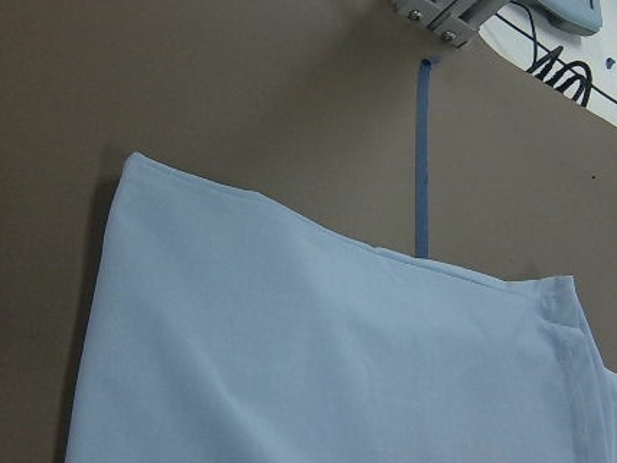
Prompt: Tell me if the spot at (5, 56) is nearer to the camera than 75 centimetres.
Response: yes

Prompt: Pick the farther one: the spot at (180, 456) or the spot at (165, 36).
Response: spot at (165, 36)

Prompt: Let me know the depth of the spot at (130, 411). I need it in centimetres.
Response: 27.8

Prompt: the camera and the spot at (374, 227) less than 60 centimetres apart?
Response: yes

